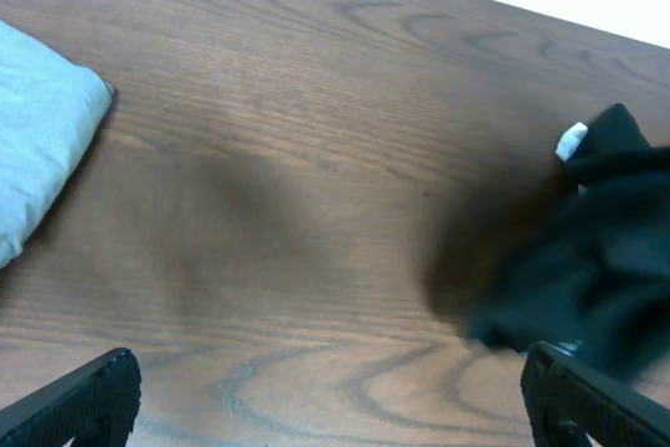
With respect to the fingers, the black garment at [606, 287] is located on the right.
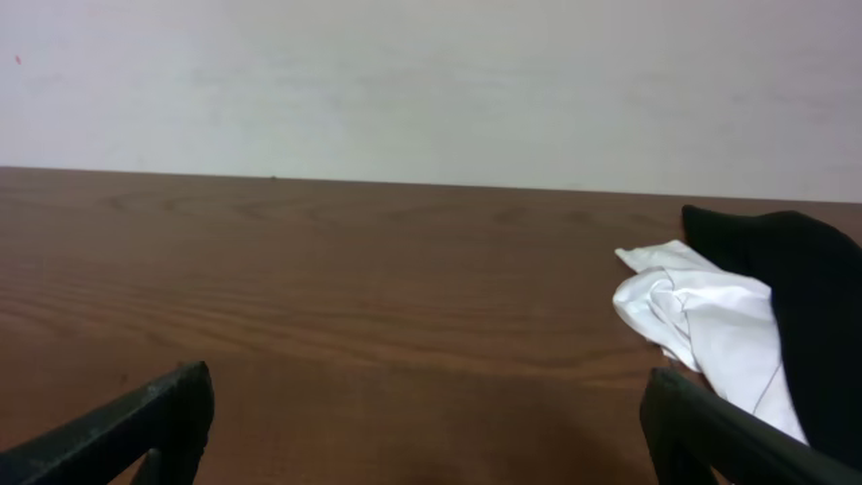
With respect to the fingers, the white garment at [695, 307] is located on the right.
